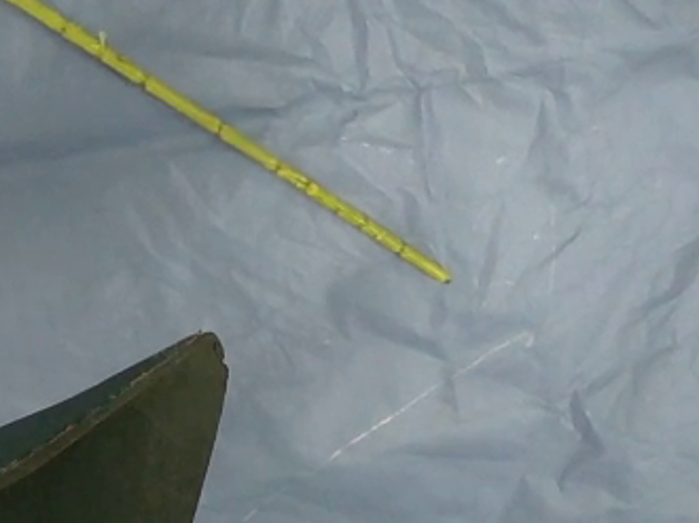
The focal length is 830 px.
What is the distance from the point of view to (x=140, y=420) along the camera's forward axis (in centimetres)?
12.0

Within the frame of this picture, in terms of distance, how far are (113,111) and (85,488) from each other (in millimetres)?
198

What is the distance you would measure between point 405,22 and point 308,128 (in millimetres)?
50

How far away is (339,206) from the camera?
294 millimetres

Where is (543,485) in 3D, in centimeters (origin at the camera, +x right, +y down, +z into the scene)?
(7.9, 9.2, 33.3)

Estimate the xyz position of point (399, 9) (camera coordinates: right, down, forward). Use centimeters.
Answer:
(1.7, -8.7, 28.6)

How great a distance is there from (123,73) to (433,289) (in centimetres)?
12.9

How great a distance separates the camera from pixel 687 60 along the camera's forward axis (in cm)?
30.2

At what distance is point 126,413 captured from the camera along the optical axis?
0.114 m

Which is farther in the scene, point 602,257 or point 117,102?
point 602,257

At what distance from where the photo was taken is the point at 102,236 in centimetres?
29.1

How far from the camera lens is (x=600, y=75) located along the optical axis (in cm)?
30.0

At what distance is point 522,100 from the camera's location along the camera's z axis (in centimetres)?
29.9

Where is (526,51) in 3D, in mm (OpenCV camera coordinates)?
(64, -76, 295)

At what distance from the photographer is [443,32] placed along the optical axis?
11.41 inches

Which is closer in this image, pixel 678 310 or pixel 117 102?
pixel 117 102

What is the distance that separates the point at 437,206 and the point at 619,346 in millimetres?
95

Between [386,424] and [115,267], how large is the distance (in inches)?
4.45

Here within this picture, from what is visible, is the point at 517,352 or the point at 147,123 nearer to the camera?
the point at 147,123

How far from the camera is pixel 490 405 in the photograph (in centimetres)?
32.3

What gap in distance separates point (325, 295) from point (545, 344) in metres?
0.089
